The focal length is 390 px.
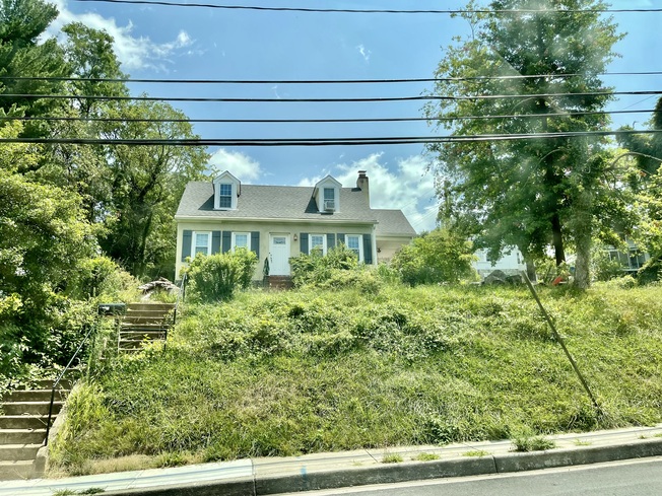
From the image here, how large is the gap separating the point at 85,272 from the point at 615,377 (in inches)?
426

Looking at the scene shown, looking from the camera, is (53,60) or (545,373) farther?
(53,60)

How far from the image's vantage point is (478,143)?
1644 cm

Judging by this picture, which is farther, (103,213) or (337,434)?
(103,213)

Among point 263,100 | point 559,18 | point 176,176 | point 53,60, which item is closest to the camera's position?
point 263,100

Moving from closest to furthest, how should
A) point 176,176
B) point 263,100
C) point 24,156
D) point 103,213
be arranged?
1. point 263,100
2. point 24,156
3. point 103,213
4. point 176,176

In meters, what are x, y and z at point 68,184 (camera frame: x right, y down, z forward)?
(-10.46, -2.55, 15.48)

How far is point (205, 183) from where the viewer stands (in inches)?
843

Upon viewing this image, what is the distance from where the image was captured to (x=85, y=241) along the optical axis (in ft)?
27.2

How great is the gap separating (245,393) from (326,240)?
45.3 feet

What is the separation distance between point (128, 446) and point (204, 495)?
1.74 meters

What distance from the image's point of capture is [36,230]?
7.43 metres

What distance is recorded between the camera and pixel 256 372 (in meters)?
6.91

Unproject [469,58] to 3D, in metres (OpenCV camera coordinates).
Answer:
(5.76, -7.89, 16.14)

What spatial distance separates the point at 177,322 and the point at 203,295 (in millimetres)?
2201

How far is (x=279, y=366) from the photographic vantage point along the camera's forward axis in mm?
7105

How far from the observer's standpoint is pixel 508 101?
590 inches

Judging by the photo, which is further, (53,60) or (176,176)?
(176,176)

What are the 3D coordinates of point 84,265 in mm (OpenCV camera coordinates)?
(-5328, 373, 8406)

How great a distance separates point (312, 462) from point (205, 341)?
385 cm

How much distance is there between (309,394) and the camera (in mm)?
6383

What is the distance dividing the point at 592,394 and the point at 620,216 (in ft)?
30.0

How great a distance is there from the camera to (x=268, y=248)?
19.3 meters
